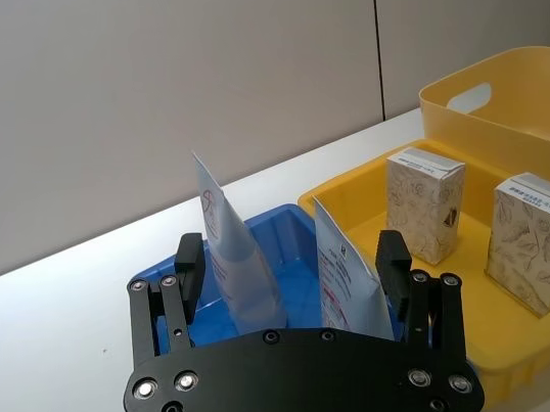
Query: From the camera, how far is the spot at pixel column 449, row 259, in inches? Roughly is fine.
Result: 16 in
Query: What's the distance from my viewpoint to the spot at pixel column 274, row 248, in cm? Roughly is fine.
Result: 42 cm
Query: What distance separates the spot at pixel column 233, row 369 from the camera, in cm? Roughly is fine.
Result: 11 cm
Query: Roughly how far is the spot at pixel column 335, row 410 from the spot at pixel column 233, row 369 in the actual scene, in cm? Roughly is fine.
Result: 3 cm
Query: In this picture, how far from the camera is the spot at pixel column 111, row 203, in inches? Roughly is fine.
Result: 22 in
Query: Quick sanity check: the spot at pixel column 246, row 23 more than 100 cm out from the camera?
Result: No
